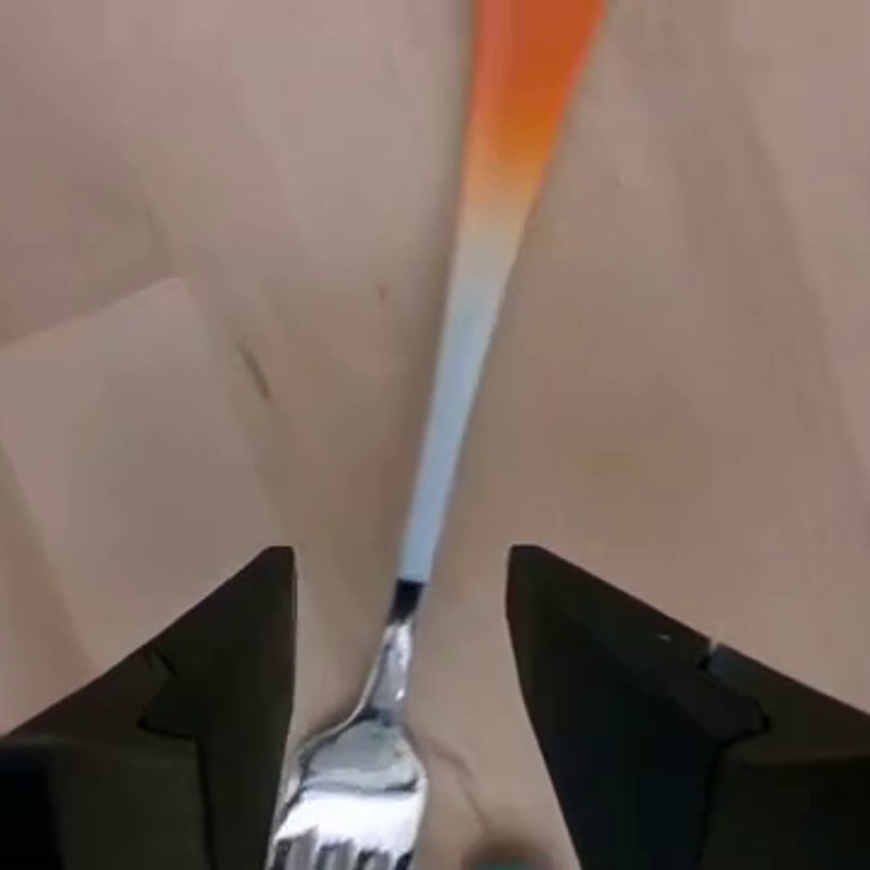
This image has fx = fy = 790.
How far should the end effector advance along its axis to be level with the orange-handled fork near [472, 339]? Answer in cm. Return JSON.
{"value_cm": 2.7}
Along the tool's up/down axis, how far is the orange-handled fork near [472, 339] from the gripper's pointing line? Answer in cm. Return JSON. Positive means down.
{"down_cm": -2.7}
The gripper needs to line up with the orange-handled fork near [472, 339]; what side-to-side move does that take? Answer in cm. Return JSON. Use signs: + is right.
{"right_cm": 1.0}
